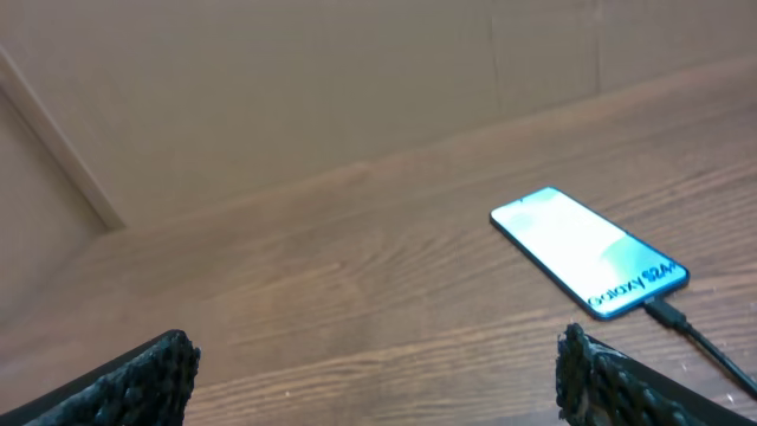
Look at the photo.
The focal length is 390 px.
Quick sanity check: is the phone closer than 200 millimetres to the end effector tips? True or false? -> False
